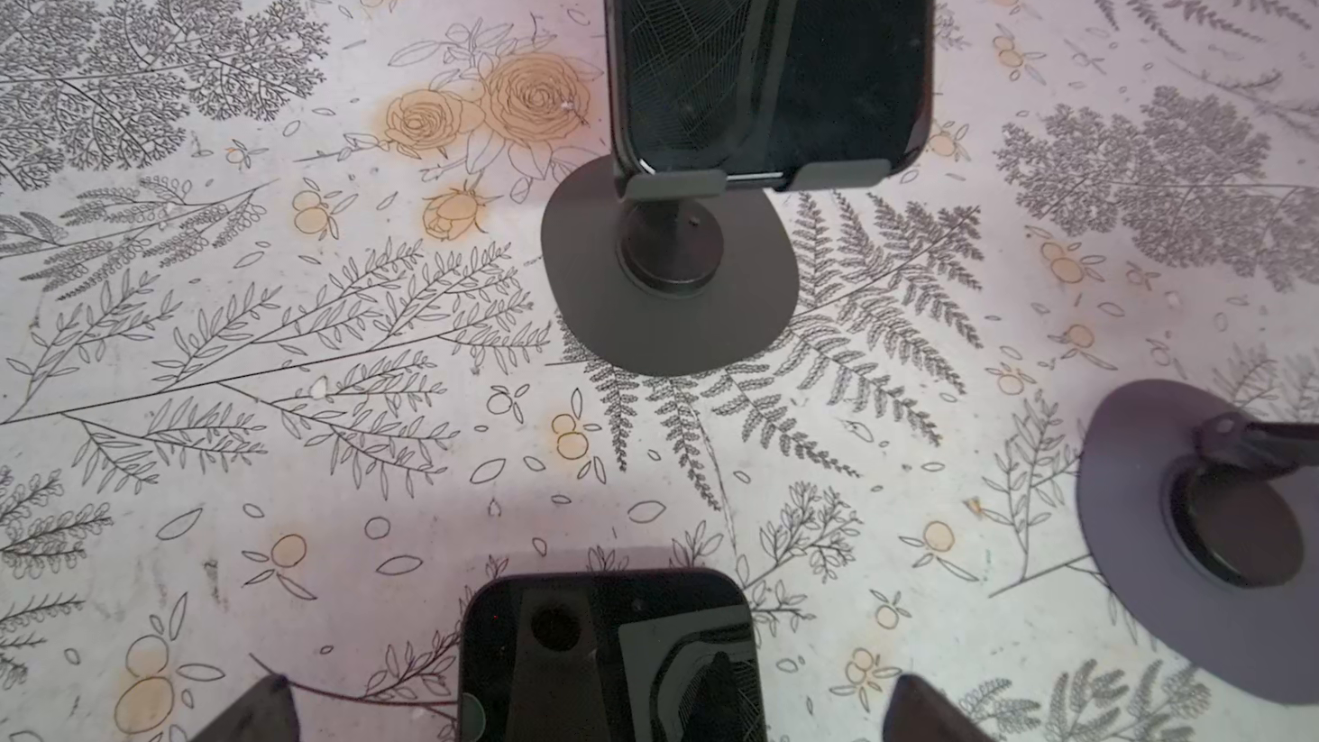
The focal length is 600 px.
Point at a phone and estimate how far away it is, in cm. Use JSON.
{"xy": [611, 704], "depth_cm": 14.1}
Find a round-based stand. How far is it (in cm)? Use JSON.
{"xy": [1224, 554], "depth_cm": 16.1}
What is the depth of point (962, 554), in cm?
16.4
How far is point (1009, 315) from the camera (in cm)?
19.3
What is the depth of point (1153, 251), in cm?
20.7
